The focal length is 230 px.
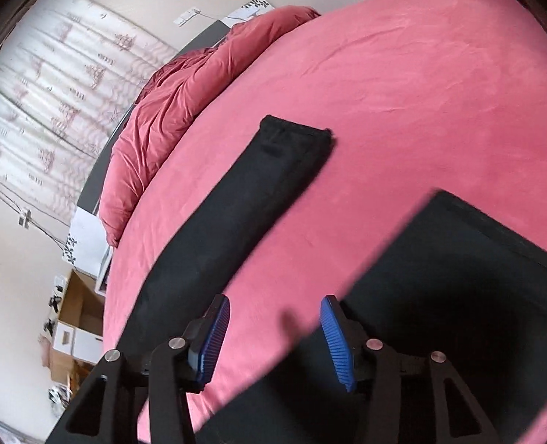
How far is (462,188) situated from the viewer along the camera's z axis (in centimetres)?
10.4

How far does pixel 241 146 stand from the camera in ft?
1.12

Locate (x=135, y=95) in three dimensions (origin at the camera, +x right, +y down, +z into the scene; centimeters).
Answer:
(-109.3, -104.0, 135.3)

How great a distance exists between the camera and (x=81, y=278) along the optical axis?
1605 millimetres

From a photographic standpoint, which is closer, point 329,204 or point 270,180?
point 329,204

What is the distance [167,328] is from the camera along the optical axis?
0.22m

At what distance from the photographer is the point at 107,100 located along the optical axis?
1.24 meters

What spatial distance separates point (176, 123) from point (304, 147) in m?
0.94

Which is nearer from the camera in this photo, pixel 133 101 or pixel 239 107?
pixel 239 107

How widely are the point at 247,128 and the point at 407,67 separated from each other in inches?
10.72

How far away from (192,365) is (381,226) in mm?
129

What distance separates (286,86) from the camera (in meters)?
0.36

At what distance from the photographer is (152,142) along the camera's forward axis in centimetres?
90.9

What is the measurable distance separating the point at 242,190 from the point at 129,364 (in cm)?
19.5

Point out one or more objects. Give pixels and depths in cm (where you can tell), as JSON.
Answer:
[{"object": "pink bed", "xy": [404, 75], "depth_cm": 18.1}, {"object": "rumpled duvet", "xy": [172, 105], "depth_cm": 89.8}, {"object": "wooden cabinet", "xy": [73, 333]}]

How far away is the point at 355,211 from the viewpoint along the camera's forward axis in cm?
15.2

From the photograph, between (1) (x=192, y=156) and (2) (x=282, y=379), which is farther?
(1) (x=192, y=156)

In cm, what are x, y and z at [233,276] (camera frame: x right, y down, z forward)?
(-3.8, 5.1, 20.6)
